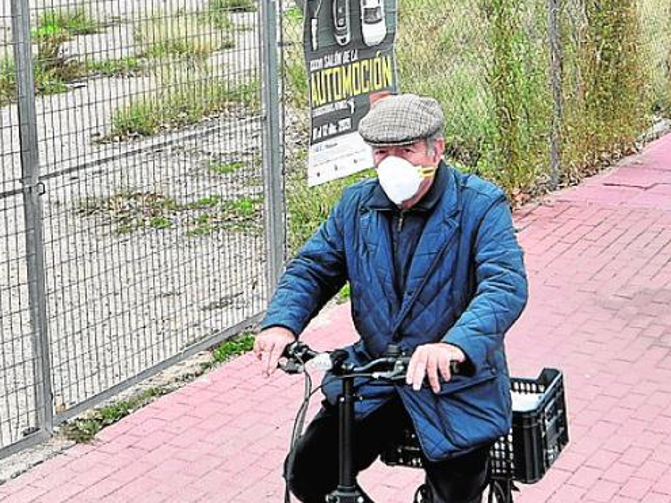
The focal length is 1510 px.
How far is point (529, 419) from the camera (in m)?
4.012
